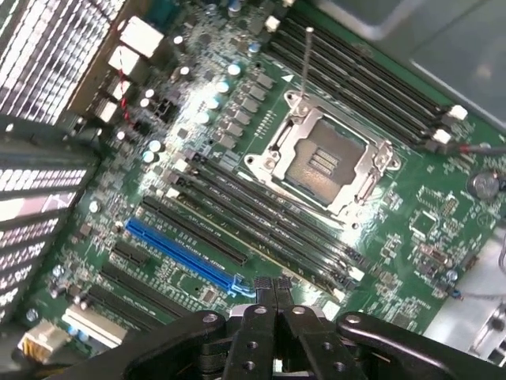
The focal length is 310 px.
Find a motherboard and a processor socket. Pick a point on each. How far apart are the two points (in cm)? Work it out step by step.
Motherboard: pixel (236, 177), depth: about 23.2 cm
Processor socket: pixel (322, 160), depth: about 23.5 cm
Offset across the image: about 6.6 cm
Depth offset = 23.5 - 23.2 = 0.3 cm
Total distance = sqrt(offset across the image^2 + depth offset^2) = sqrt(6.6^2 + 0.3^2) = 6.6 cm
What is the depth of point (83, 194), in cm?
23.9
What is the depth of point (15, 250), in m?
0.196
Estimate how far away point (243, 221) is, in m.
0.237
